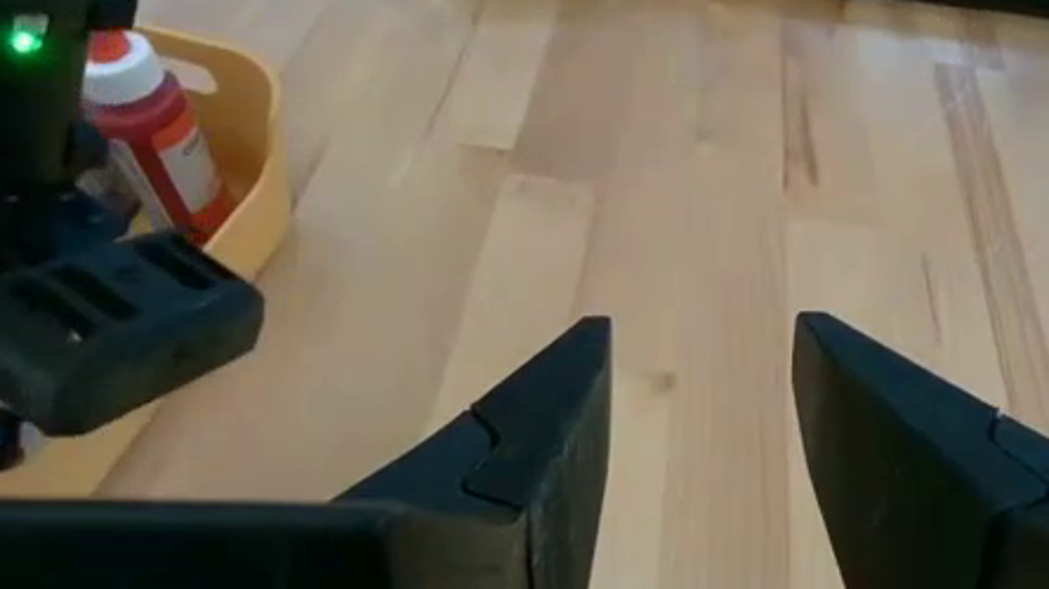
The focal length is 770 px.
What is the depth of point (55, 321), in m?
0.155
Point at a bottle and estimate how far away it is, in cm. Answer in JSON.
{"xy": [140, 114], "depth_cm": 28.8}
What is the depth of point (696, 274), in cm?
35.5
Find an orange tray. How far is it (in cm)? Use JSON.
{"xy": [229, 83], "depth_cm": 32.2}
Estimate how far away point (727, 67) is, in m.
0.456
